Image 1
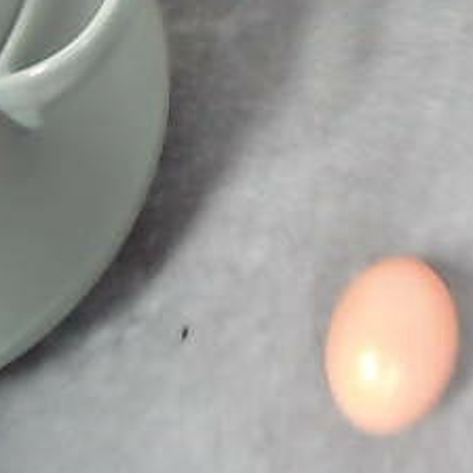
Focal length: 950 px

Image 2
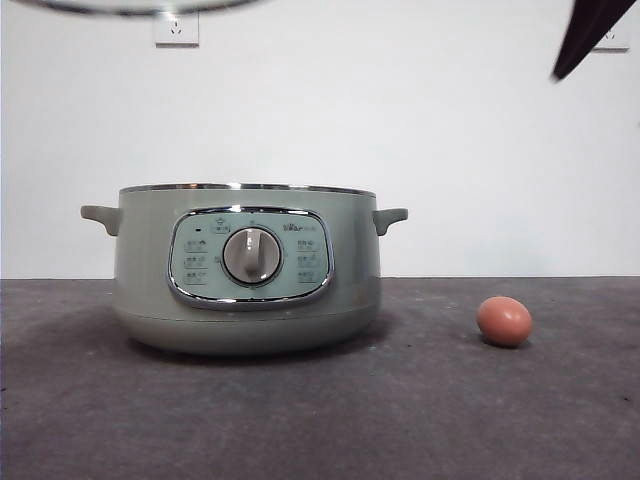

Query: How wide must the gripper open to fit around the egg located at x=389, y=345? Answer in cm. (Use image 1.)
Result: About 4.4 cm.
